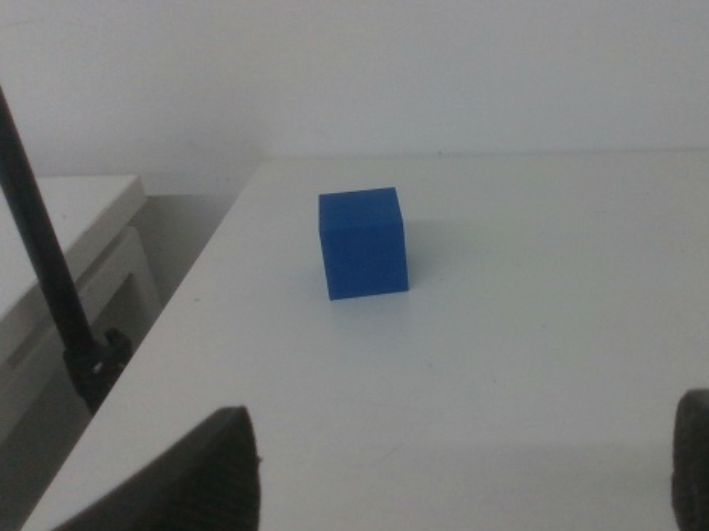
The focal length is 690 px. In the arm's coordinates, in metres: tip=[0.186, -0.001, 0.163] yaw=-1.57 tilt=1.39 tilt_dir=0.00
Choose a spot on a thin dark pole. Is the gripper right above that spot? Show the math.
Thin dark pole: at (31, 198)
Going straight down, the gripper lands: below the picture
Error right in the picture: about -0.268 m
Error up in the picture: about 0.313 m
Picture right, in the arm's axes = (cos(yaw), sin(yaw)) = (cos(-1.57), sin(-1.57)) = (0.001, -1.000)
Picture up, in the arm's axes = (-sin(yaw), cos(yaw)) = (1.000, 0.001)
Move = error right * picture right + error up * picture up = -0.268 * (0.001, -1.000) + 0.313 * (1.000, 0.001) = (0.313, 0.268) m
New position = tip + move = (0.186, -0.001) + (0.313, 0.268) = (0.499, 0.267) m
Length of the move = sqrt(0.313^2 + 0.268^2) = 0.412 m
Lined up (within 0.02 m)? 0.412 >= 0.02, so no
